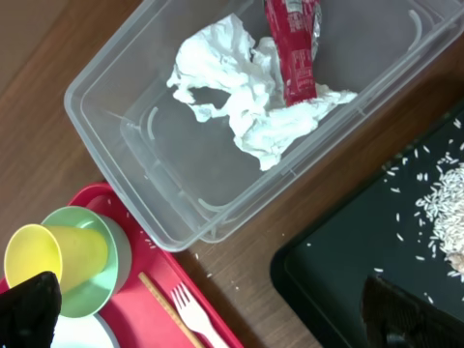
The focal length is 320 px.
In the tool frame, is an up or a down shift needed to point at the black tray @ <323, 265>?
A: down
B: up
A
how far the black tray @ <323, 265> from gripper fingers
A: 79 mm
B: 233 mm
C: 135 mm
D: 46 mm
B
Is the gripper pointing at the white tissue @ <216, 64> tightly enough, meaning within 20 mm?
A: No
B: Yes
A
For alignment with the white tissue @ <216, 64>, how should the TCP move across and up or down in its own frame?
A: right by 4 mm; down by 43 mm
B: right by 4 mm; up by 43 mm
B
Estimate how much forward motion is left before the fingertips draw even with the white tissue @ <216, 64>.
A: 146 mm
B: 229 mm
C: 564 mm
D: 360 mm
B
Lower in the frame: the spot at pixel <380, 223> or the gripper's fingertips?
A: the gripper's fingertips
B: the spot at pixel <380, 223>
A
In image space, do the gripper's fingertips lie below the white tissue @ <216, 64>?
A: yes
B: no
A
